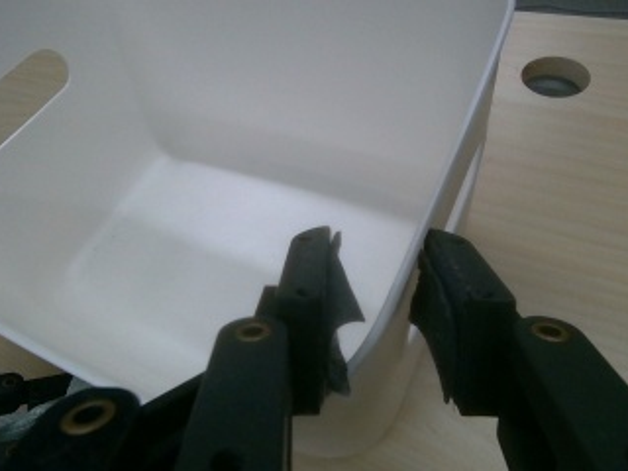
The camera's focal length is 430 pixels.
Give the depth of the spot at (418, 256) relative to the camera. 9.2 cm from the camera.
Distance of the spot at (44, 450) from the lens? About 5.3 cm.
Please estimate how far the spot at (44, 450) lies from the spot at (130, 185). It's about 28.9 cm.
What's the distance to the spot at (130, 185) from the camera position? I'd say 31.7 cm.
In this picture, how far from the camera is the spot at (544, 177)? About 27.1 cm from the camera.
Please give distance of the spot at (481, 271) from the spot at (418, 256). I'd say 1.6 cm.
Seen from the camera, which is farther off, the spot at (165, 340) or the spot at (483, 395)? The spot at (165, 340) is the more distant one.
